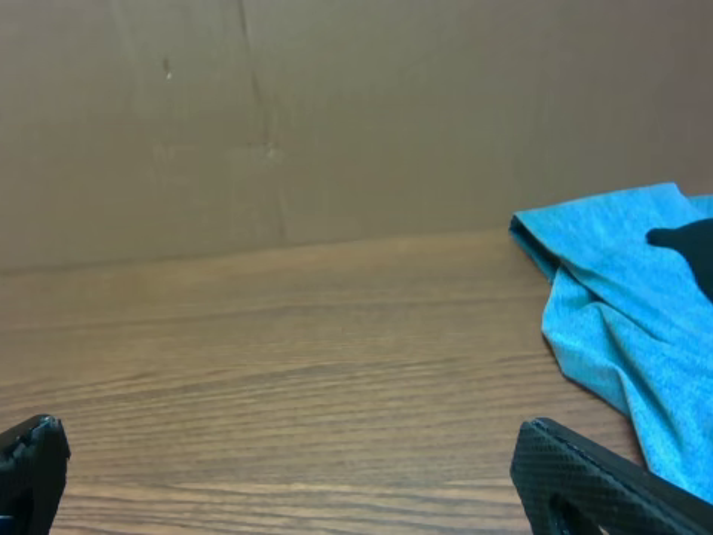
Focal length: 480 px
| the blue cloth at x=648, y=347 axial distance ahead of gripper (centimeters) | 18 |
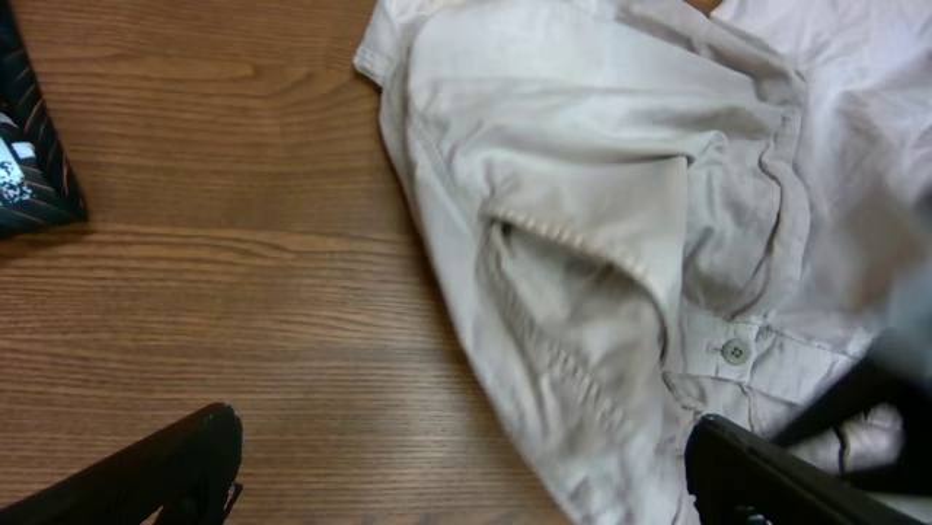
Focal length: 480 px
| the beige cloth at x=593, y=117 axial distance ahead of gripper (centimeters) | 25 |
